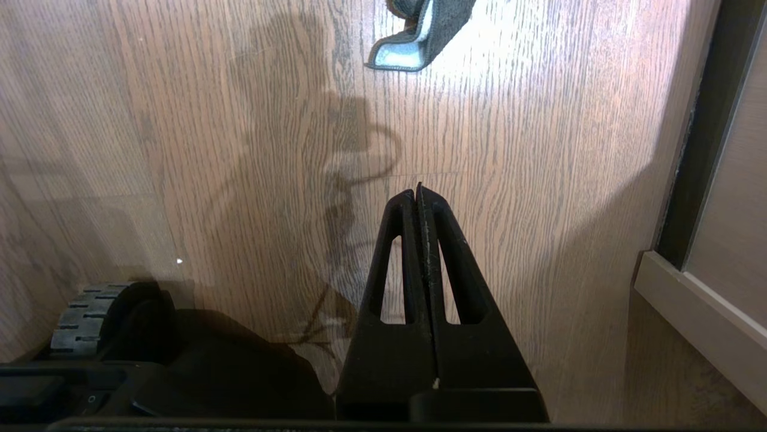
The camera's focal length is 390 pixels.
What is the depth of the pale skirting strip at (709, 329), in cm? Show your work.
True span ≈ 6.2 cm
Endpoints: (693, 346), (733, 305)
Apparent span = √((733 - 693)² + (346 - 305)²) = 57 px
Distance = focal length · true span / apparent span = 390 · 6.2 / 57 = 42.4 cm
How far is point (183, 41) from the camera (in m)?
0.402
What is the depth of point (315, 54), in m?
0.408
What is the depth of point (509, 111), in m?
0.431
